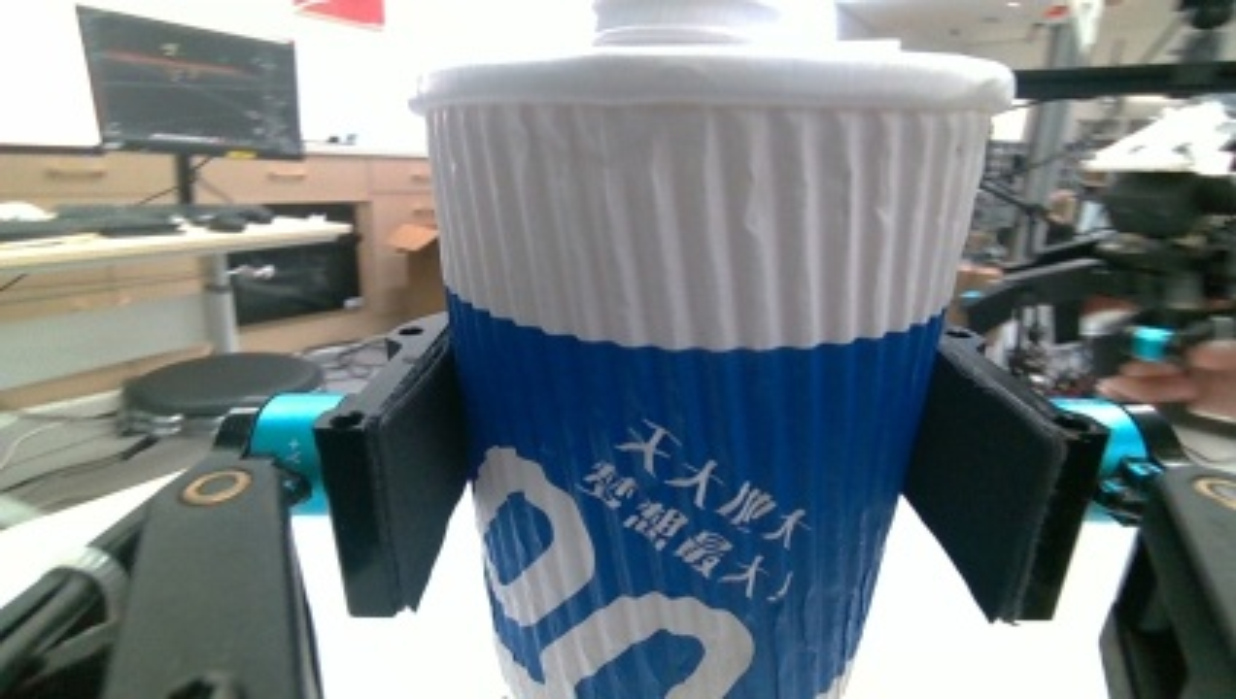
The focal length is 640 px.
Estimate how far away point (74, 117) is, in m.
1.400
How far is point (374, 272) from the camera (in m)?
2.805
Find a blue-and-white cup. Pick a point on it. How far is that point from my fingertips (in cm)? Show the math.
Where the fingertips would meet: pixel (672, 391), depth ~ 11.4 cm
Blue-and-white cup: pixel (701, 292), depth ~ 6.0 cm
Ahead = object depth - fingertip depth = 6.0 - 11.4 = -5.4 cm
Right of the fingertips ~ -0.2 cm
Down from the fingertips ~ -1.3 cm
Total distance = sqrt(ahead**2 + right**2 + down**2) = sqrt((-5.4)**2 + (-0.2)**2 + (-1.3)**2) = 5.6 cm
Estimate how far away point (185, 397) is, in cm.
104.2
